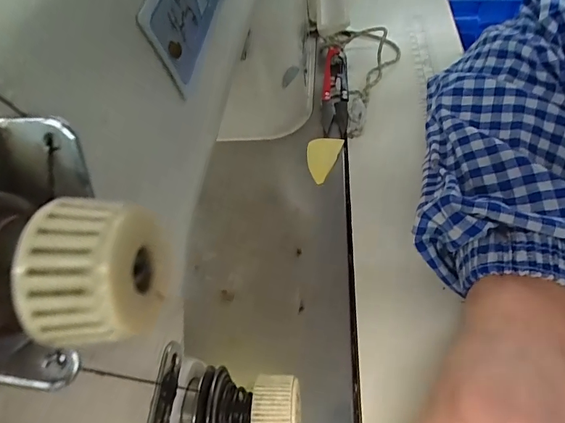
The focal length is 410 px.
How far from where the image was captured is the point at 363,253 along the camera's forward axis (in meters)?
0.33

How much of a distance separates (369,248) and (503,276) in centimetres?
13.8

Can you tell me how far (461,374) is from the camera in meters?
0.17

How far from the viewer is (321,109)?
36.3 centimetres

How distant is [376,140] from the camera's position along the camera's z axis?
33.6cm

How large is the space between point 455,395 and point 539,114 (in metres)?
0.17

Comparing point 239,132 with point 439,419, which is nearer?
point 439,419

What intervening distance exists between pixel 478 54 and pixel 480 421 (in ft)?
0.81

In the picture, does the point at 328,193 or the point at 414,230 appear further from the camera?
the point at 328,193

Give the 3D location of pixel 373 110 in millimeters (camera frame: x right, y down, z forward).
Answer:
(79, -88, 354)

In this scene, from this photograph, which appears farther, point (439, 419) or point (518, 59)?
point (518, 59)

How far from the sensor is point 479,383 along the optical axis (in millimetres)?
161

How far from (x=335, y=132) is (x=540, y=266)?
19.6 centimetres

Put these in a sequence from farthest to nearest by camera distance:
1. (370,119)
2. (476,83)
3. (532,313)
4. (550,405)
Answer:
(370,119), (476,83), (532,313), (550,405)

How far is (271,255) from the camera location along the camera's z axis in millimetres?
283

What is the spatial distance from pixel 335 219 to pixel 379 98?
0.13m

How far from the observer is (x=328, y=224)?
294 mm

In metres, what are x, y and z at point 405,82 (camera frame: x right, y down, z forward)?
(0.116, -0.123, 0.382)

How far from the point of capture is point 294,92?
13.22 inches

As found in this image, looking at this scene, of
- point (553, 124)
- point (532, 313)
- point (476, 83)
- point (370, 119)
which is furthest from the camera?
point (370, 119)

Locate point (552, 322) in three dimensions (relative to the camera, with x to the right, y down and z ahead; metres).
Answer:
(0.126, 0.052, 0.183)

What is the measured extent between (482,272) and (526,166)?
0.07 m

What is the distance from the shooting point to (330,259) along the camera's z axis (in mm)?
279
